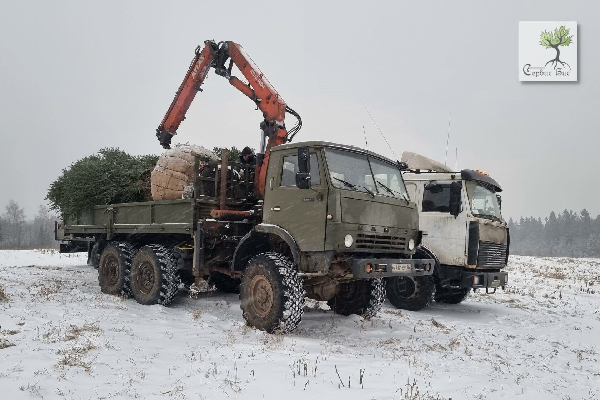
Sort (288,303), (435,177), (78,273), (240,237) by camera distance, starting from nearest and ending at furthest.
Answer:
1. (288,303)
2. (240,237)
3. (435,177)
4. (78,273)

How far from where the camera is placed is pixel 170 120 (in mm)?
10672

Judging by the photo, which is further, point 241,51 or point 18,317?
point 241,51

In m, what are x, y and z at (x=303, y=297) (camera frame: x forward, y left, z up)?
(5.94, -0.05, -1.31)

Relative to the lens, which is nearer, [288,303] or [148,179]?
[288,303]

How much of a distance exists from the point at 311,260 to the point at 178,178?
3.27 meters

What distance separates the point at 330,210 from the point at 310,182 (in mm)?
475

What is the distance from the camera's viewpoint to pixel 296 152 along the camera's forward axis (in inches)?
248

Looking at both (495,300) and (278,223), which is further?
(495,300)

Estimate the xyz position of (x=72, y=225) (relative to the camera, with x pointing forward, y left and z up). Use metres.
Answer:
(10.48, 5.39, -0.61)

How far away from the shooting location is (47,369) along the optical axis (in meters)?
4.12

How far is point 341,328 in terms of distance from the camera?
6.66 meters

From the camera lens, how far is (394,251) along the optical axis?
6.32 metres

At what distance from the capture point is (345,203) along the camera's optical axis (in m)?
5.75

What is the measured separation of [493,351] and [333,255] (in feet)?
8.00

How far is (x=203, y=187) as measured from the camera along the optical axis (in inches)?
297

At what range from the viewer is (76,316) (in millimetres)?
6383

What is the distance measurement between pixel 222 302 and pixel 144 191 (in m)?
2.81

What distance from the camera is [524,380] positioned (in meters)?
4.61

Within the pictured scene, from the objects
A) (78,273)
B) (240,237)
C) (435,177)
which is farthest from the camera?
(78,273)

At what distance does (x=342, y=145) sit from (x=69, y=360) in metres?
4.13

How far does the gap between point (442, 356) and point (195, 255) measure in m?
4.00

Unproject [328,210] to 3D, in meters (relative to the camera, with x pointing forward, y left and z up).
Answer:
(5.69, -0.37, -0.13)
